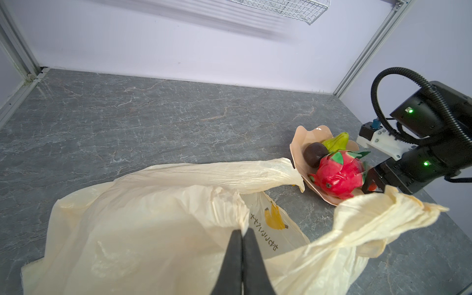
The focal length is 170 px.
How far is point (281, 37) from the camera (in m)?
0.61
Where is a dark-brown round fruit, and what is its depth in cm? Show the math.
Position in the image: (315, 152)
Edge pixels: (307, 163), (322, 144)
Size in pixels = sqrt((322 - 307)^2 + (163 - 144)^2) = 24 px
Actual size ≈ 6.1 cm
Distance = focal length * actual size / size in pixels = 170 * 6.1 / 24 = 43.2 cm
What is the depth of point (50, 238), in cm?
21.1
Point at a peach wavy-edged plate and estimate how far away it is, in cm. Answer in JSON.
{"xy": [305, 137], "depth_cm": 48.5}
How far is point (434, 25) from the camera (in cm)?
56.2
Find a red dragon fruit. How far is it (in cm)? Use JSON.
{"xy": [338, 177], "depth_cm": 36.2}
